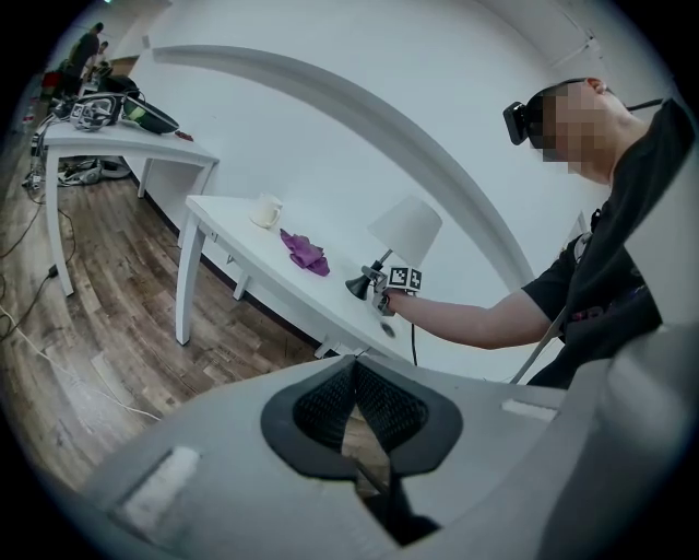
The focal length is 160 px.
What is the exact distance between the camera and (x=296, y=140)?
74.0 cm

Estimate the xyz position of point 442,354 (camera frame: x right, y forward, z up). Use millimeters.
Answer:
(718, 1157, -630)

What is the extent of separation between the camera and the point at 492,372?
1.120m

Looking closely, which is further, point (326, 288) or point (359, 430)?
point (359, 430)

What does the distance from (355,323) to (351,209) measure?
649 millimetres

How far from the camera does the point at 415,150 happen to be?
730mm

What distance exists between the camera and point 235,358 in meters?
0.740

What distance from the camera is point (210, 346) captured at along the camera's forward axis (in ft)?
2.249

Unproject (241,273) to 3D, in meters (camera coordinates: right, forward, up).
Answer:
(-0.714, 0.954, 0.013)

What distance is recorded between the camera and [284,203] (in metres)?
0.857

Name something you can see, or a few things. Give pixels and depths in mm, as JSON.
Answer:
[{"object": "lamp", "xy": [406, 228], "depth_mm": 436}, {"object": "cloth", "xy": [306, 251], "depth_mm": 481}, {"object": "cup", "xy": [267, 211], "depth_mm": 456}]

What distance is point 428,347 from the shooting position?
1132mm

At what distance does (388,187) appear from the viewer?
2.654ft

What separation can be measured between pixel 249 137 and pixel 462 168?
1.184m

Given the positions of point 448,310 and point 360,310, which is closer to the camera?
point 448,310

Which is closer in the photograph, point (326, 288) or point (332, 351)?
point (326, 288)

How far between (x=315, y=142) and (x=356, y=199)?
397mm

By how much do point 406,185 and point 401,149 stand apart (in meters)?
0.201
